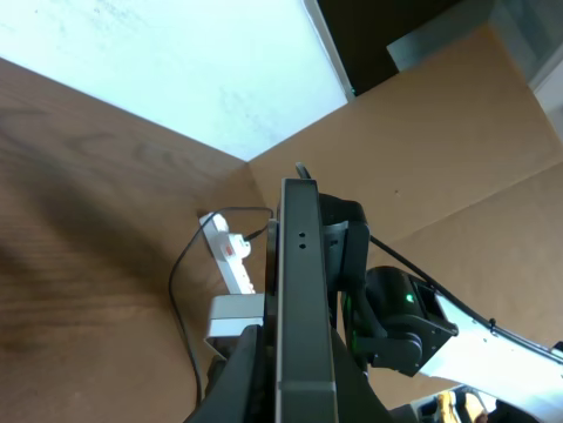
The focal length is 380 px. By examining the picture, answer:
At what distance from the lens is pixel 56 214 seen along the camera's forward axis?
45.4 cm

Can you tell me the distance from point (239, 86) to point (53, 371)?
598 mm

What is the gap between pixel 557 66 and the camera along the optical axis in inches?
94.31

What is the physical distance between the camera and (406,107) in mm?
987

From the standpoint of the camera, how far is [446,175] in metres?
0.943

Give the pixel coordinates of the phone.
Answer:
(300,270)

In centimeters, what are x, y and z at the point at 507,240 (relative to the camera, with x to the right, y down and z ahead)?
(54.9, 7.0, 89.1)

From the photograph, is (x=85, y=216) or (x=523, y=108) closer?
(x=85, y=216)

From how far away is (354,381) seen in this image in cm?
6.6

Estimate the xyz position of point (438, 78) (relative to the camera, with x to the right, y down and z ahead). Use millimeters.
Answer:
(407, -345, 963)

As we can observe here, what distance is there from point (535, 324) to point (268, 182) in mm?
797

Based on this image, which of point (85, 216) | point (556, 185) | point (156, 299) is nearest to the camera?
point (85, 216)

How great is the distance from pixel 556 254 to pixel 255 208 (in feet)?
2.529

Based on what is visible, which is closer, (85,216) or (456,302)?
(456,302)

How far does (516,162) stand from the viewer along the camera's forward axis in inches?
35.17

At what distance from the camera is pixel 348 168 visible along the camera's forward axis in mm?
1032

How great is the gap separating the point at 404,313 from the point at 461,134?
793 millimetres

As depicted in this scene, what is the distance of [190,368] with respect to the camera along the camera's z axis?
1.756ft
